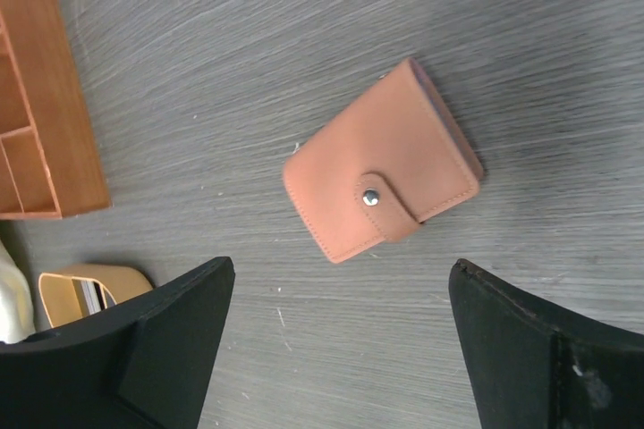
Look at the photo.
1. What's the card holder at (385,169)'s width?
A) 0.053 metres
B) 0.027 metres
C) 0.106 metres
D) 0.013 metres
C)
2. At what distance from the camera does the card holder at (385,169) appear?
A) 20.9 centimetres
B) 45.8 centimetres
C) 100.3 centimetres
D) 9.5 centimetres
A)
